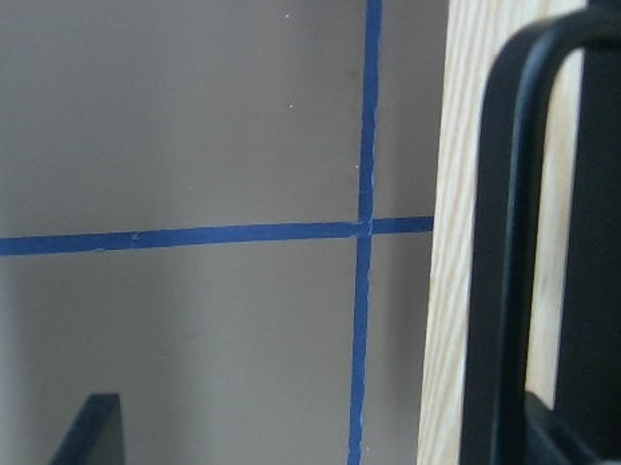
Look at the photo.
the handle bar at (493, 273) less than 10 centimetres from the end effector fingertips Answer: yes
